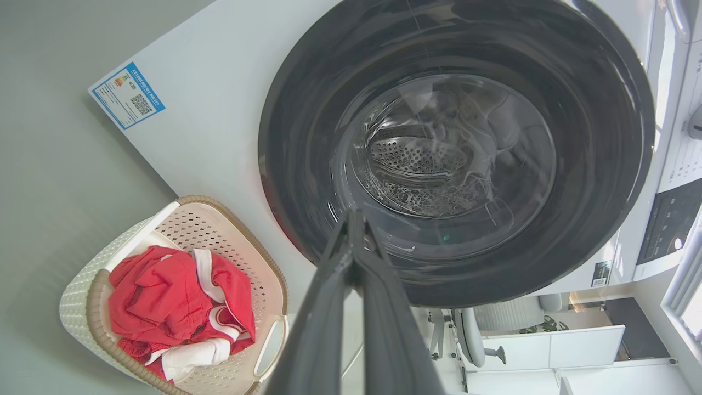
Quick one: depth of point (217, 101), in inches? 13.8 in
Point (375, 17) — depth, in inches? 9.6 in
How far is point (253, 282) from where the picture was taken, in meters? 0.492 m
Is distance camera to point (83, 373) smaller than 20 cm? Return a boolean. false
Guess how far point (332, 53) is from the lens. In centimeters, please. 27.2 cm
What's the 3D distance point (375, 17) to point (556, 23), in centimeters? 15.4 cm
